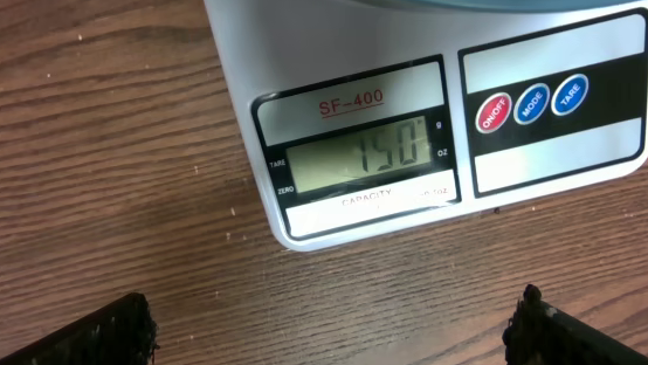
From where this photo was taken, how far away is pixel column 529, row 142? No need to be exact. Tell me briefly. I'd say 14 cm.
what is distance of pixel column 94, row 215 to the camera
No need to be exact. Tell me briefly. Around 16 cm.
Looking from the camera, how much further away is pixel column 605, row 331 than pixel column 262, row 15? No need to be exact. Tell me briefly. 5 cm.
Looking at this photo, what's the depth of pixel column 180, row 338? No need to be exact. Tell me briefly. Maybe 17 cm.
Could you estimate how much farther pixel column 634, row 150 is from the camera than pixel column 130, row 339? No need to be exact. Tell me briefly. Roughly 5 cm farther from the camera.
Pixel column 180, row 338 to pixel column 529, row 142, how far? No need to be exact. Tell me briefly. approx 17 cm
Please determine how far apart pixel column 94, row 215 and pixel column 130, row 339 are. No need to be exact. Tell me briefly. Around 9 cm, point to point.
